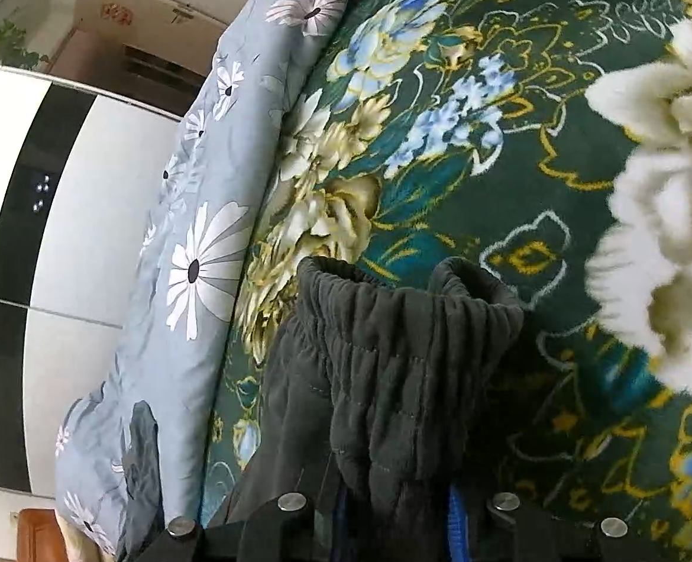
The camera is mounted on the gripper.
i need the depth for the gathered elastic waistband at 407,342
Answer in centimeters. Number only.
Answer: 8.0
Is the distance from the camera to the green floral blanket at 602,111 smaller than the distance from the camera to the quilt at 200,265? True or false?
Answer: True.
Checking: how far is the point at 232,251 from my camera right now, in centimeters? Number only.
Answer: 43.7
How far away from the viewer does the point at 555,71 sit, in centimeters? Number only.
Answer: 18.1
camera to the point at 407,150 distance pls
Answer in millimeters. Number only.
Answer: 271
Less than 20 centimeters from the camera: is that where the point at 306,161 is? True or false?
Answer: False.
